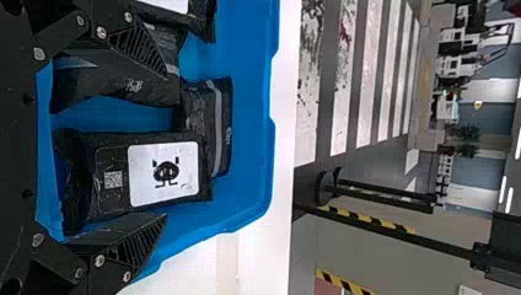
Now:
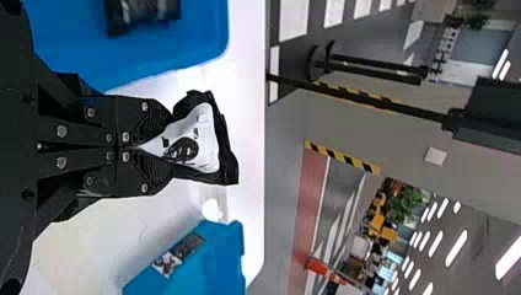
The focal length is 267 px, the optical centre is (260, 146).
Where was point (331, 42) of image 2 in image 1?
[337, 168]
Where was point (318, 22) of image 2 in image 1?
[325, 151]
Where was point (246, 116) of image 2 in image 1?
[272, 261]
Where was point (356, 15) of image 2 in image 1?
[358, 144]
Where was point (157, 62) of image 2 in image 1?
[208, 227]
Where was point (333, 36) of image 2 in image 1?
[339, 163]
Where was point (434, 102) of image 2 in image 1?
[451, 231]
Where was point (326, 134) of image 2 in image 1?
[339, 262]
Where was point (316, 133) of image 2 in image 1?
[327, 261]
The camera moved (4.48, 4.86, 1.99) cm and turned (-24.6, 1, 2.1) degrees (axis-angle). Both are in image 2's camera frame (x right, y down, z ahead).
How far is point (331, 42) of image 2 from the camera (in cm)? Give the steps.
In image 1: (337, 168)
Lens distortion: small
Corrected for the turn = (337, 168) rotated by (24.6, -1, -2.1) degrees = (335, 47)
Shift in y = 47 - 42 = 5 px, too small to triangulate
Depth by eye: about 260.4 cm
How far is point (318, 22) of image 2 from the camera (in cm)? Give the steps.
In image 1: (325, 151)
Lens distortion: small
Corrected for the turn = (325, 151) rotated by (24.6, -1, -2.1) degrees = (324, 27)
Shift in x = 324 - 318 = 6 px, too small to triangulate
Depth by eye: about 226.6 cm
